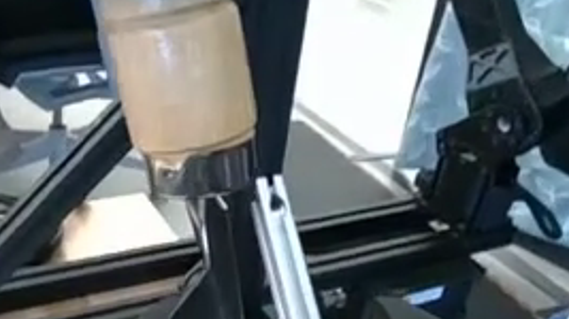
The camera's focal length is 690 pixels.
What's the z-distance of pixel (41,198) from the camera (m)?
around 0.384 metres
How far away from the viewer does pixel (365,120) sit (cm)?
around 289.7 centimetres
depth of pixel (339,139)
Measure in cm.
around 286.9 centimetres
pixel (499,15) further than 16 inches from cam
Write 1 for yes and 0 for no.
1
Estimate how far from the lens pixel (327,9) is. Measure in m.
around 4.086 metres
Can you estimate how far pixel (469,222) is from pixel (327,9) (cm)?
around 359.9 centimetres
